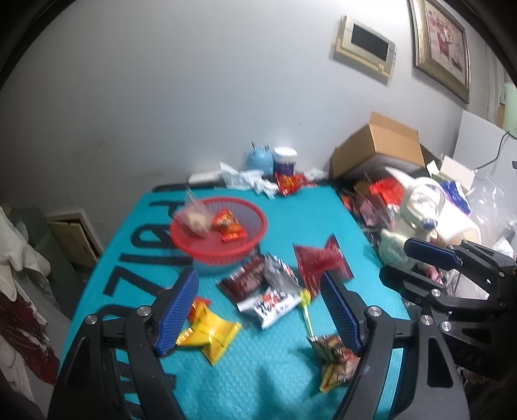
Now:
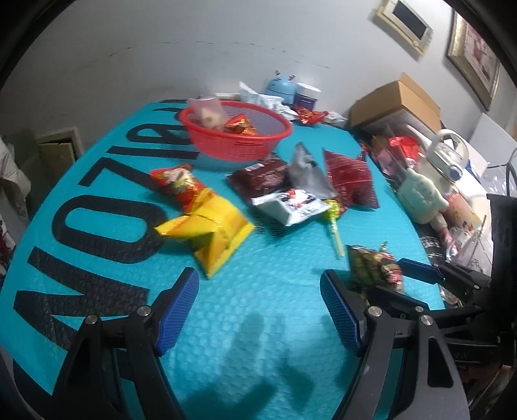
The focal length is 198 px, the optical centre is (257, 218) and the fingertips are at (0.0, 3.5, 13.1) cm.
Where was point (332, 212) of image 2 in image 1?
[303, 301]
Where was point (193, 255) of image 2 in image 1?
[200, 350]
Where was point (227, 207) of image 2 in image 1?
[218, 320]
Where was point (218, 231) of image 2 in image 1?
[213, 340]
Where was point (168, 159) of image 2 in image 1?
[170, 267]
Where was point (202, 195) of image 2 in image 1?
[199, 310]
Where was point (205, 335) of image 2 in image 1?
[215, 400]
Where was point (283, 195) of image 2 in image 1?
[259, 301]
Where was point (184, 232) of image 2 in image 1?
[191, 343]
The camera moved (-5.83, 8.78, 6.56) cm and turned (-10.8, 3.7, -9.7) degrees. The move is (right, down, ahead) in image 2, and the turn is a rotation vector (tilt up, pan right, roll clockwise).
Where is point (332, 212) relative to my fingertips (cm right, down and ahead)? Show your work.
Same point in image 1: (303, 301)
Lens distortion: small
With the camera's turn undone = (303, 301) rotated by (10.8, -3.7, 9.7) degrees = (277, 264)
Disparity in x = 277 − 332 = -55 px
Pixels from centre = 277 − 257 = 20 px
Depth = (focal length × move right − pixels from centre × move ahead) ÷ disparity = (198 × (-5.83) − 20 × 6.56) ÷ (-55) = (-1154.34 − 131.2) ÷ (-55) = -1285.54 ÷ (-55) = 23.4 cm
Right of the camera ≈ 9.2 cm
Down from the camera ≈ -0.7 cm
Offset = (right, down, depth) − fingertips = (9.2, -0.7, 23.4) − (0.0, 3.5, 13.1) = (9.2, -4.2, 10.3) cm
Is that point where the fingertips would close? no
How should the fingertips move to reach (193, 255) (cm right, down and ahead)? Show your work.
Same point in image 1: (200, 350)
Lens distortion: too large to triangulate
Depth by eye ≈ 18.1 cm
Right of the camera ≈ -6.2 cm
Down from the camera ≈ 3.5 cm
Offset = (right, down, depth) − fingertips = (-6.2, 3.5, 18.1) − (0.0, 3.5, 13.1) = (-6.2, 0.0, 5.0) cm
Is that point where the fingertips would close? no
